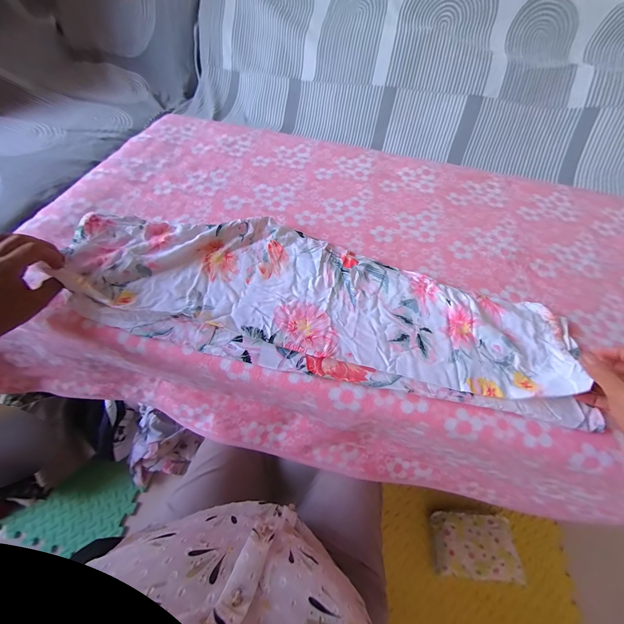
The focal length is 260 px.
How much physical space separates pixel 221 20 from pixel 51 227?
1659 mm

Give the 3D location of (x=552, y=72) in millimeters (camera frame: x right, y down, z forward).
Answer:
(979, -976, 1069)

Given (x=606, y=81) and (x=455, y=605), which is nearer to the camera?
(x=455, y=605)

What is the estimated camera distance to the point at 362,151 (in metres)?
0.641

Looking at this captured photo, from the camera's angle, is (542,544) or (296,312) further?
(542,544)

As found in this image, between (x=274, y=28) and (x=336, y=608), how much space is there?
198.1 centimetres

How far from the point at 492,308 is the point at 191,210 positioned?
546 millimetres

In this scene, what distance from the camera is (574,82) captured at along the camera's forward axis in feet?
3.448

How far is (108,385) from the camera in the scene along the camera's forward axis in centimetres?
54.3

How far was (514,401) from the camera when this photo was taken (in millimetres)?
326

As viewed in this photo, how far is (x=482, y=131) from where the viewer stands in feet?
3.643

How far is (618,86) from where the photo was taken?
1028 mm

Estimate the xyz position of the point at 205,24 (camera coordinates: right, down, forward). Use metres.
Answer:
(-0.578, -1.566, 1.430)

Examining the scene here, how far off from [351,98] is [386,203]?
100.4cm

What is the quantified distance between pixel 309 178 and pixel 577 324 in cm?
54.9

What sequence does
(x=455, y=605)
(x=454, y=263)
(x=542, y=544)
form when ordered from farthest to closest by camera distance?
(x=542, y=544), (x=455, y=605), (x=454, y=263)

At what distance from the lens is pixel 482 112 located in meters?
1.097

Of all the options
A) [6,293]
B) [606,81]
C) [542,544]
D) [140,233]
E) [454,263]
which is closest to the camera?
[6,293]

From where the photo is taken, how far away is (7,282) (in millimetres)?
310

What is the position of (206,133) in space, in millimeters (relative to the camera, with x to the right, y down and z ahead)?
(-267, -449, 662)

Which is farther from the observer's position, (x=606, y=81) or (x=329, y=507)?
(x=606, y=81)

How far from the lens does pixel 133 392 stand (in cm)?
55.4

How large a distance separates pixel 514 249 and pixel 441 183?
219 mm
